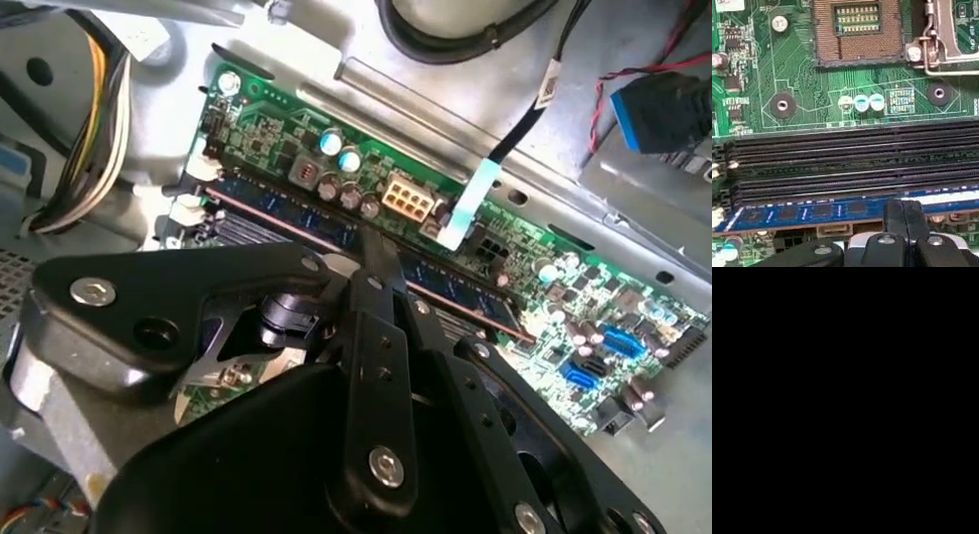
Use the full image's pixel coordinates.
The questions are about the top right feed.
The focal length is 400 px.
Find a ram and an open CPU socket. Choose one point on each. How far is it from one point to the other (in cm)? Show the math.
Ram: pixel (853, 211), depth ≈ 17.7 cm
Open CPU socket: pixel (857, 20), depth ≈ 18.6 cm
Gap across the image ≈ 8.7 cm
Depth gap = 18.6 - 17.7 = 0.9 cm
Distance = √(gap across the image² + depth gap²) = √(8.7² + 0.9²) = 8.7 cm
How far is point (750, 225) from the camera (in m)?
0.172
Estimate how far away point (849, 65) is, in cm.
18.8
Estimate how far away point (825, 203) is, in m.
0.183
